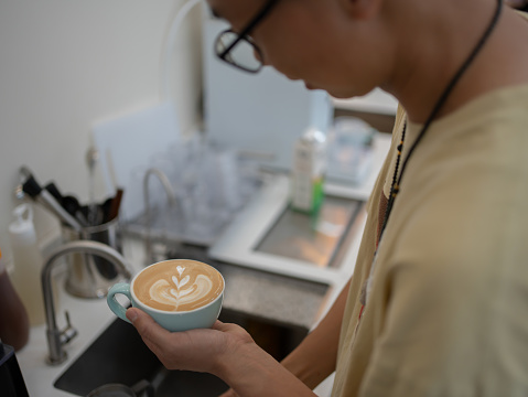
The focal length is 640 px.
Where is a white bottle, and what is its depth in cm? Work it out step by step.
Pixel: (27, 263)
Edges: (20, 205), (35, 324)
Apparent span = √((35 − 20)² + (324 − 205)²) = 120 px
Actual span ≈ 19.6 cm
Distance from the camera = focal length × actual span ÷ apparent span = 640 × 19.6 ÷ 120 = 104.5 cm
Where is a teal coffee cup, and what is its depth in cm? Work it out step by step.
Pixel: (173, 294)
Edges: (108, 294), (223, 294)
Apparent span = 223 − 108 = 115 px
Actual span ≈ 13.8 cm
Distance from the camera = focal length × actual span ÷ apparent span = 640 × 13.8 ÷ 115 = 76.8 cm
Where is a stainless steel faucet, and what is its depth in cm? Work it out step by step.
Pixel: (47, 292)
Edges: (47, 362), (93, 242)
Apparent span = √((93 − 47)² + (362 − 242)²) = 129 px
Actual span ≈ 19.9 cm
Distance from the camera = focal length × actual span ÷ apparent span = 640 × 19.9 ÷ 129 = 98.7 cm
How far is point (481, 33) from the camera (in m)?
0.63
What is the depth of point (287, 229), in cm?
140.5
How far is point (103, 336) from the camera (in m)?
1.06
